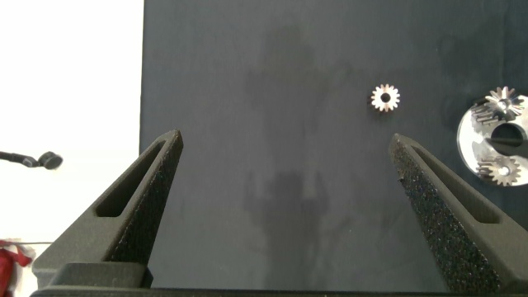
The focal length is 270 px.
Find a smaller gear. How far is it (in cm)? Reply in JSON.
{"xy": [503, 107], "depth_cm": 39.3}
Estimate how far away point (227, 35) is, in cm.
45.1
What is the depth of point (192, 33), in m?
0.456
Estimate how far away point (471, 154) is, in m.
0.402
